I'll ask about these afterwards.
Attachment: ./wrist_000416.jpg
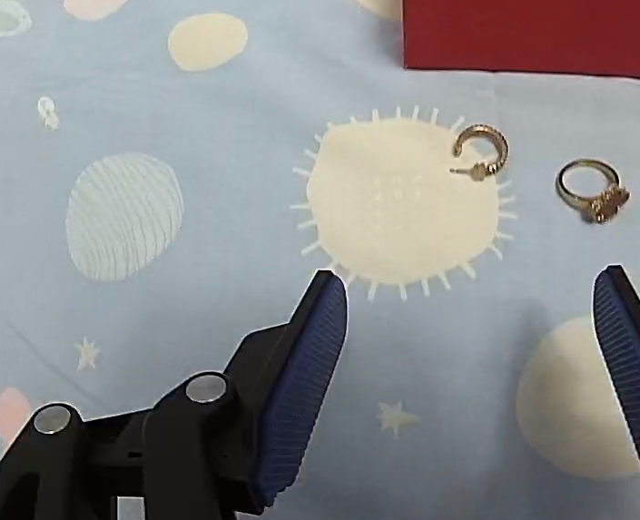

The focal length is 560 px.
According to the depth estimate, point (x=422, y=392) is 5.9 in from the camera.
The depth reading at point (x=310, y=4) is 8.5 in.
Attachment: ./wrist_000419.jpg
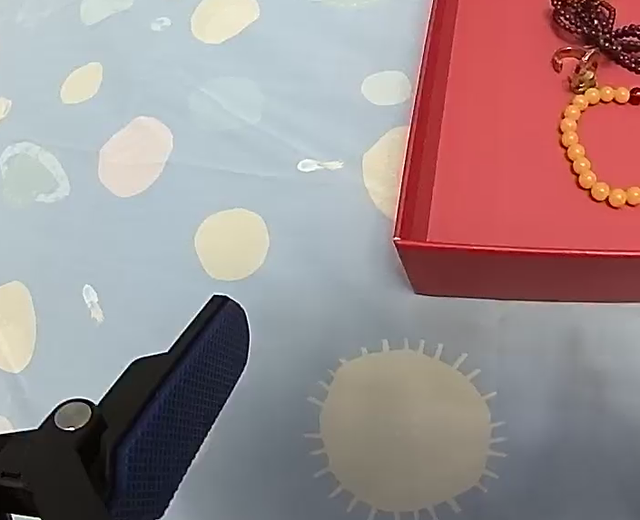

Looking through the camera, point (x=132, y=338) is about 9.3 in away.
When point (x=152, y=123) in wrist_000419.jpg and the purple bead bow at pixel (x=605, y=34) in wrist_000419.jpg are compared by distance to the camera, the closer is the purple bead bow at pixel (x=605, y=34) in wrist_000419.jpg.
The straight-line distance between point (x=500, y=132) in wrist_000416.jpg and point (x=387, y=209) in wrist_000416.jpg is 1.9 in.
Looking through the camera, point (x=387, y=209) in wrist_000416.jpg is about 6.8 in away.
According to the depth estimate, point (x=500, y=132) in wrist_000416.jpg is 7.0 in from the camera.
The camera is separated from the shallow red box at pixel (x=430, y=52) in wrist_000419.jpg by 8.0 in.
